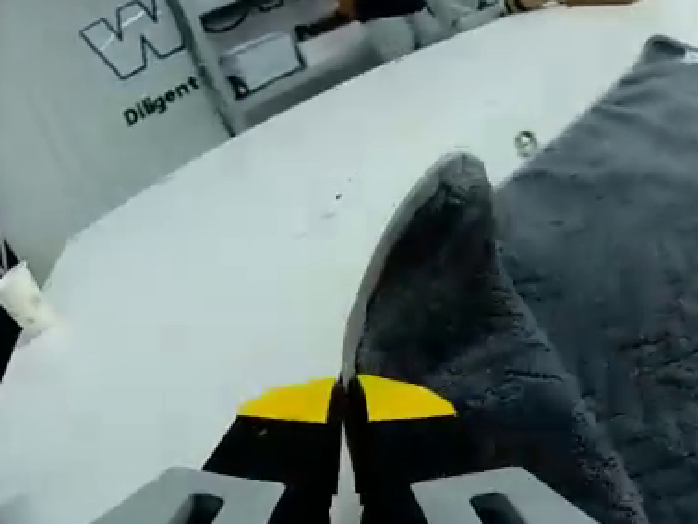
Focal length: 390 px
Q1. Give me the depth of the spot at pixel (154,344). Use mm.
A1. 296 millimeters

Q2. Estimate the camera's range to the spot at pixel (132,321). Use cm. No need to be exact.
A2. 34 centimeters

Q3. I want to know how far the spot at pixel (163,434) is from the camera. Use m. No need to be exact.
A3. 0.21 meters

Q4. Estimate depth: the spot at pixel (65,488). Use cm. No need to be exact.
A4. 18 centimeters

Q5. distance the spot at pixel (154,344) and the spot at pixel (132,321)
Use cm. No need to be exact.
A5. 6 centimeters

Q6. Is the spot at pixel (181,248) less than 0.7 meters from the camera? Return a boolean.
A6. true

